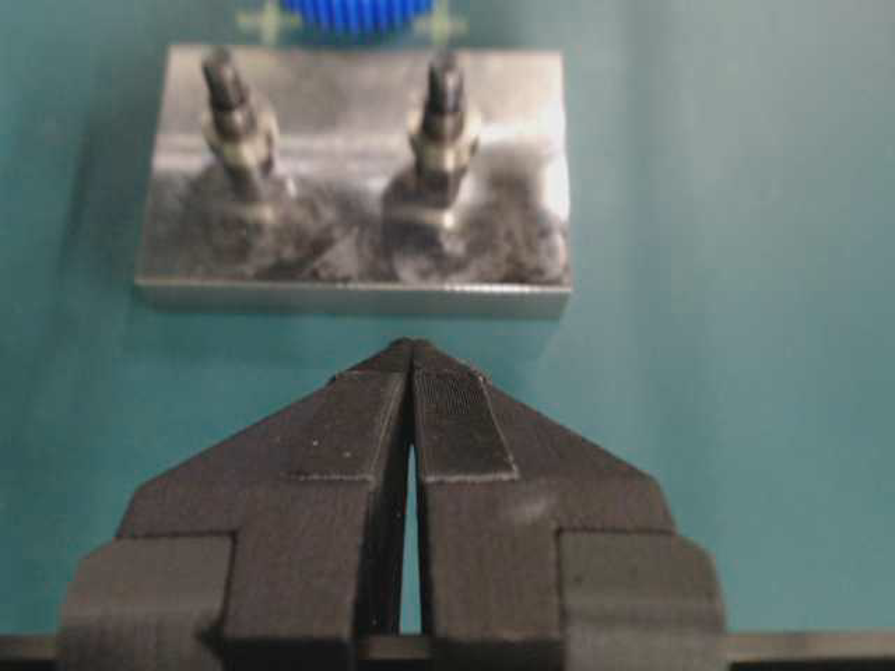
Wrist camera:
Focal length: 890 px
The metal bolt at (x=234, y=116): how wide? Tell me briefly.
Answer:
Around 0.5 inches, I'd say.
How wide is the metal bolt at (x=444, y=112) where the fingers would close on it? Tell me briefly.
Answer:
0.4 inches
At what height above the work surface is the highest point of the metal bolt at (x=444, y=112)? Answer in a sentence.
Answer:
It reaches 3.1 inches.
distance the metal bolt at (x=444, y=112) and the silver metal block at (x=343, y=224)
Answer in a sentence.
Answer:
They're about 2.2 inches apart.
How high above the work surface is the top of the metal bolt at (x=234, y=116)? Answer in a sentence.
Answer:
Its top is 3.2 inches up.
